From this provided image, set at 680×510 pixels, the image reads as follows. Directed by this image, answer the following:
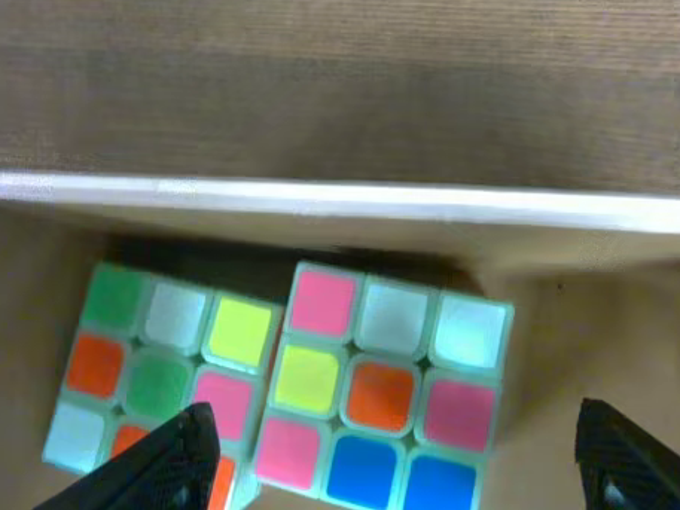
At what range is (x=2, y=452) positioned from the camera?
0.123m

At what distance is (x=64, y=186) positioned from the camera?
9.6 centimetres

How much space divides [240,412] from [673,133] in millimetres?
173

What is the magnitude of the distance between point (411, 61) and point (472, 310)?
11.6cm

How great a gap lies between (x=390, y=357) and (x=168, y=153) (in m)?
0.141

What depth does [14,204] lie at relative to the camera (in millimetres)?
112

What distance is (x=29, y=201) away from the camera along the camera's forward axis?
0.107 metres

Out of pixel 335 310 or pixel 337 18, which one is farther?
pixel 337 18

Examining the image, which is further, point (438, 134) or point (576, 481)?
point (438, 134)

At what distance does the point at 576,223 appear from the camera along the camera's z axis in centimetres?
7.6

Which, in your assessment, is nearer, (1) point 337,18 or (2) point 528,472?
(2) point 528,472

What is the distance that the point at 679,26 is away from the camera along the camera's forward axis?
0.167m

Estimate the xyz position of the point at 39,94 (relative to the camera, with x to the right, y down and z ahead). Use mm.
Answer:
(-135, -73, 230)

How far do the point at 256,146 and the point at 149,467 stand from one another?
14.9cm

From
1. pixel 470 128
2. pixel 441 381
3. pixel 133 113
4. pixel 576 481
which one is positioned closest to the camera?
pixel 441 381

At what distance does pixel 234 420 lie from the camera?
12.8 centimetres

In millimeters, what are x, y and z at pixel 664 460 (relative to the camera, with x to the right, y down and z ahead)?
(47, 30, 65)

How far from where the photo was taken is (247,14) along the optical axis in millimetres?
210

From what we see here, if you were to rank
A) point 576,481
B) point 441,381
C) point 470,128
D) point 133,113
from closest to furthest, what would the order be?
1. point 441,381
2. point 576,481
3. point 470,128
4. point 133,113

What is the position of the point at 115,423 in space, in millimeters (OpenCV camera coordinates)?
(-59, 45, 134)

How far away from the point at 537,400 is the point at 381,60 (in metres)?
0.142

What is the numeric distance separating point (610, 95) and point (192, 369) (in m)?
0.170

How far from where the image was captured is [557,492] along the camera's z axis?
0.514 feet
